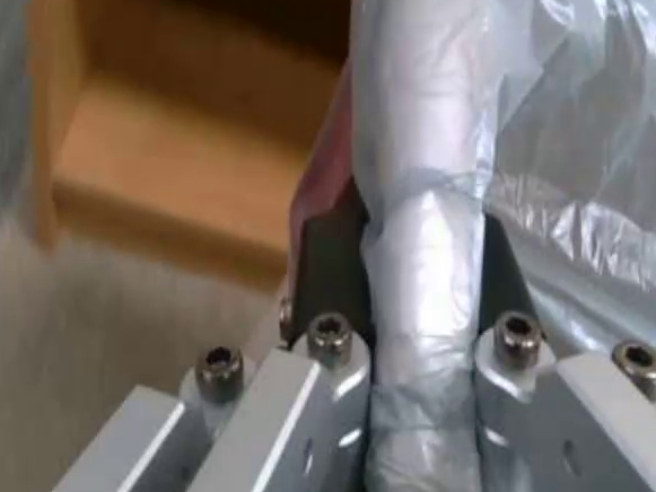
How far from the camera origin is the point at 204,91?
1.584 ft

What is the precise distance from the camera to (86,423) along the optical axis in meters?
0.394

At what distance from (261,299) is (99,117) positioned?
169 millimetres

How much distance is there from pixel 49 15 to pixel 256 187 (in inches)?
7.31

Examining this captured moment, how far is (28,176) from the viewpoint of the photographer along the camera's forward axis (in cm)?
46.4

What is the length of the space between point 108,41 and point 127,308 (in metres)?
0.174

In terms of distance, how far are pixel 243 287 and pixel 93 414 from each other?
130mm

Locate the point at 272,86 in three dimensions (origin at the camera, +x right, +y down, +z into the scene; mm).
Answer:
(-52, -114, 518)

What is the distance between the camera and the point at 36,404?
38.8 cm

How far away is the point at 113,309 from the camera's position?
43.3cm

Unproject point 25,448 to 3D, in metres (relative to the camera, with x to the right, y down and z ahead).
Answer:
(-0.200, 0.100, 0.374)

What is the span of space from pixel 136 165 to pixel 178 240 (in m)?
0.054

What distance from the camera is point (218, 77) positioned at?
49.8 cm

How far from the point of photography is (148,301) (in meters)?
0.442

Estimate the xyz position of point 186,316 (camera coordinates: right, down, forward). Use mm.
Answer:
(-112, 42, 448)

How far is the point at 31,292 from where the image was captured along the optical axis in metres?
0.419

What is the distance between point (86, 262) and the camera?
1.452 feet
